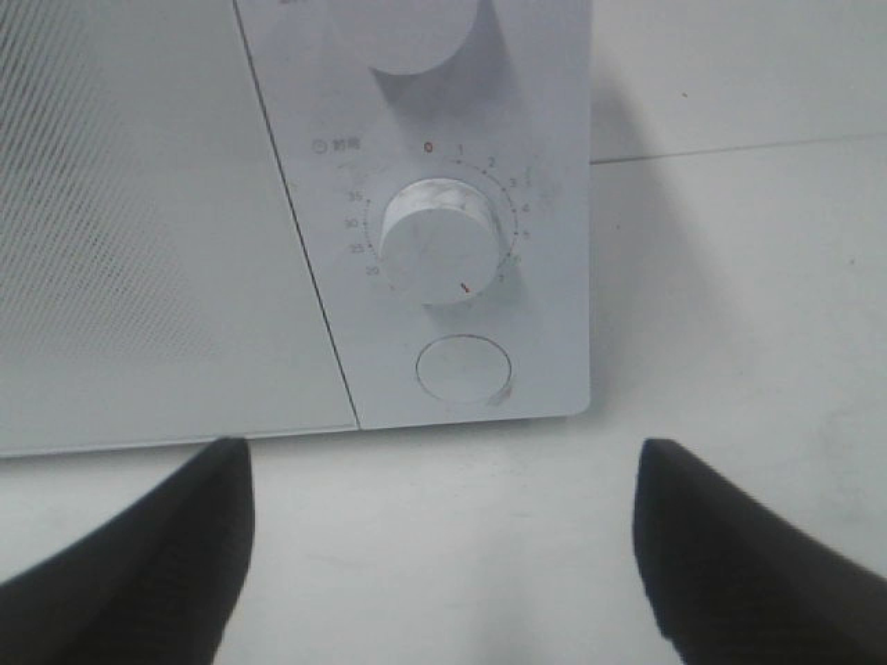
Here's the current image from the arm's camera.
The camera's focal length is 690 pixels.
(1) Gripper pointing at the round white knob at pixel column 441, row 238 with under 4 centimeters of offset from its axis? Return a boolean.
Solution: true
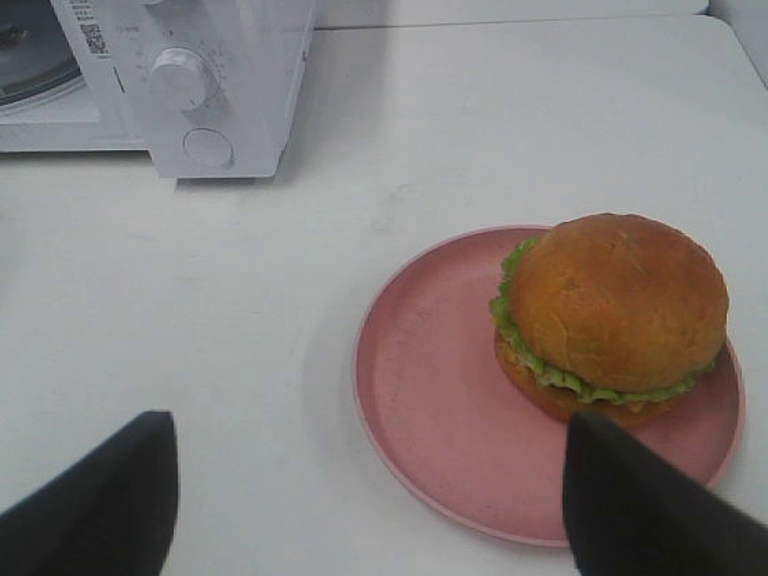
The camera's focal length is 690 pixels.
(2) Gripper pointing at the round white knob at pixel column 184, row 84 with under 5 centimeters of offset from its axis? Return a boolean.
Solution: false
